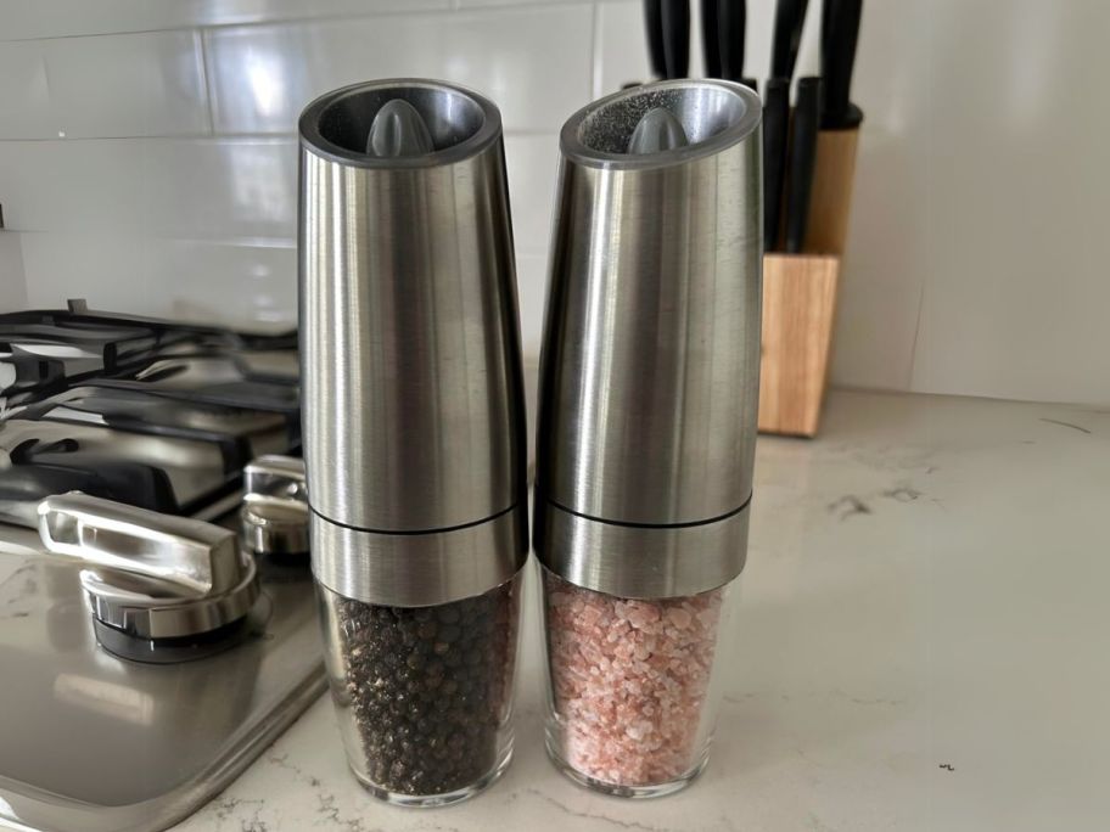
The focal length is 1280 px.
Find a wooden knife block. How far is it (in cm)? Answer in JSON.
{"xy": [806, 298], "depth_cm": 71.8}
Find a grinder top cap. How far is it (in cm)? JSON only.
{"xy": [399, 123], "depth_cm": 34.4}
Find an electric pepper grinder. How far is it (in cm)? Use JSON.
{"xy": [411, 429], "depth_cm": 35.4}
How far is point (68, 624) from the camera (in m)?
0.50
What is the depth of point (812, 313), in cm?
72.0
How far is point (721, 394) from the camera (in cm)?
36.1
